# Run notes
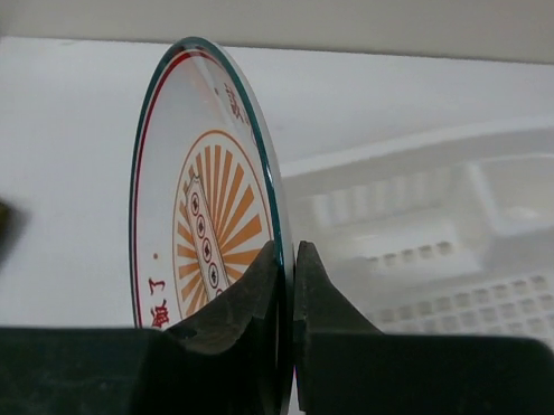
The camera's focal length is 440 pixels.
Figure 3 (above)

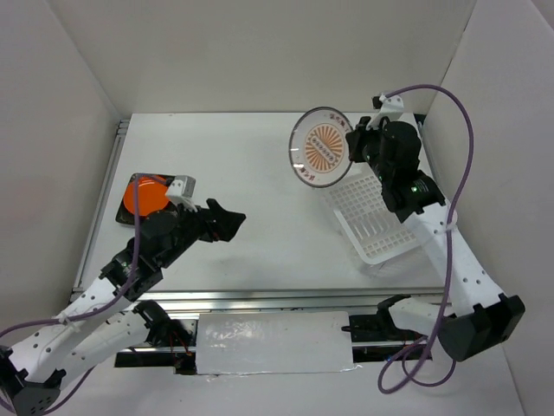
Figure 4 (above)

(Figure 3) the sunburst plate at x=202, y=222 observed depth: 22.2 cm.
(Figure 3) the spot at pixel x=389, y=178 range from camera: 41.1 cm.
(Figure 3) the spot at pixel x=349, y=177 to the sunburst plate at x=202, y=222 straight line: 21.0 cm.
